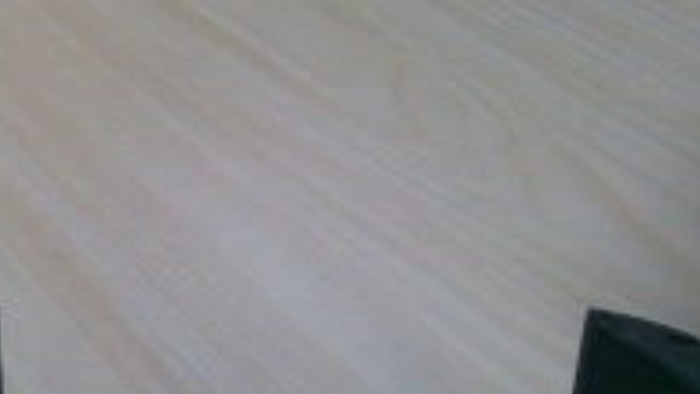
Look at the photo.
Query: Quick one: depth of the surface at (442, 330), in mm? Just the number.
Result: 182
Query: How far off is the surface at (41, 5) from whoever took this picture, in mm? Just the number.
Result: 257
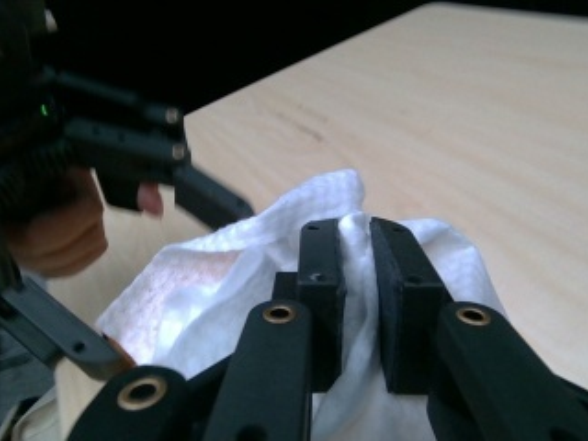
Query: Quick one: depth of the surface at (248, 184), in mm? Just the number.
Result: 356
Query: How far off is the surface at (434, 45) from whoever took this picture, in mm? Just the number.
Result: 485
